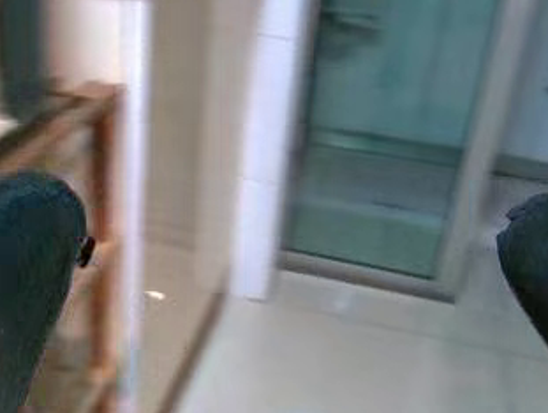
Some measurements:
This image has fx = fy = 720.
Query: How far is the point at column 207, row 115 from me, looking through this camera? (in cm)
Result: 98.7 centimetres
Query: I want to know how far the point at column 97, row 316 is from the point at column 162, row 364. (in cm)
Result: 21.0 centimetres
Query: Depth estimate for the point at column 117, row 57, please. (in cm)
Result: 72.7 centimetres
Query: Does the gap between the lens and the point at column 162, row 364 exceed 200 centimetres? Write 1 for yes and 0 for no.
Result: 0
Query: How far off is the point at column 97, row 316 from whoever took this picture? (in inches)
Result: 33.3 inches
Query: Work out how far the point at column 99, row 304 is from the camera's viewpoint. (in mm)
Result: 839 millimetres
